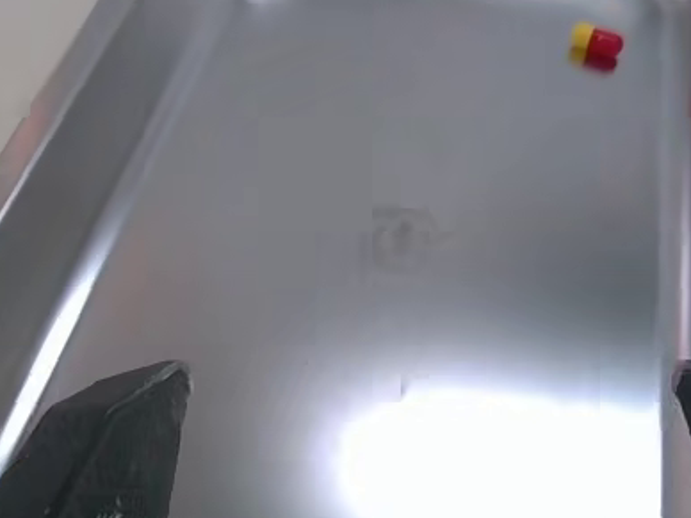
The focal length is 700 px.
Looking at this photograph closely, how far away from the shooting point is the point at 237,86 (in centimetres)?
24.9

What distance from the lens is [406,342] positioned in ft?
0.604

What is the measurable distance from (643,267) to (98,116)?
0.558ft

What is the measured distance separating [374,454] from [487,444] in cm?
2.7

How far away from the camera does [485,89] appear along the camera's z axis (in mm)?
235

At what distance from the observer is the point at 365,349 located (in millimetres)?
185

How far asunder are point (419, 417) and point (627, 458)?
5.0 centimetres

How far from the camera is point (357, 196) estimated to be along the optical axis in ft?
0.705

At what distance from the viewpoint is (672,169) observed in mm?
203

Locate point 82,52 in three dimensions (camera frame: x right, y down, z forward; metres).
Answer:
(-0.084, -0.066, 0.233)

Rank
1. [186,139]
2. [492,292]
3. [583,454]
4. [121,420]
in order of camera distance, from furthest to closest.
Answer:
1. [186,139]
2. [492,292]
3. [583,454]
4. [121,420]

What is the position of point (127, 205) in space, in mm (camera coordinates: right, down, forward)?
(-67, -16, 222)

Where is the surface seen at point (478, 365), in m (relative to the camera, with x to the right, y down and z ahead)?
(0.035, 0.027, 0.177)

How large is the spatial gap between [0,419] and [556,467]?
13.9 cm

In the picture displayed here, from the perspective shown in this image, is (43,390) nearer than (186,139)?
Yes

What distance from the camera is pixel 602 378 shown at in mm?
170

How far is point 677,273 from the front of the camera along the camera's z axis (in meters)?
0.182

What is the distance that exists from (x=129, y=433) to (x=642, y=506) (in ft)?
0.405

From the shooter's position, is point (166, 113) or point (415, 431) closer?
point (415, 431)

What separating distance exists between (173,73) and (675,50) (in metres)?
0.172

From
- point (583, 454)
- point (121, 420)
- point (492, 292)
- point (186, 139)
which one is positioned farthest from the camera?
point (186, 139)

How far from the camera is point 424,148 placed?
0.732 feet
